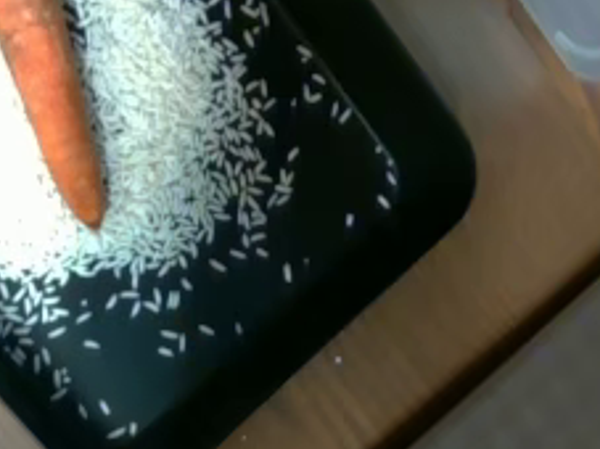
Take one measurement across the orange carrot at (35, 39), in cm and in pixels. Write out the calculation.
Actual size ~ 2.3 cm
Opposite edges: (3, 51), (68, 27)
Apparent size = sqrt((68 - 3)**2 + (51 - 27)**2) = 69 px
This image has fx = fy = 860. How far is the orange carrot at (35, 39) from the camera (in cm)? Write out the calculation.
Depth = focal length * actual size / apparent size = 860 * 2.3 / 69 = 28.7 cm
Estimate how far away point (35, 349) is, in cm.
31.6
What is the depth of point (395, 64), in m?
0.319
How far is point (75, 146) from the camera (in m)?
0.301
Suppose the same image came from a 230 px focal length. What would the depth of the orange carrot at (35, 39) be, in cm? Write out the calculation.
Depth = focal length * actual size / apparent size = 230 * 2.3 / 69 = 7.7 cm
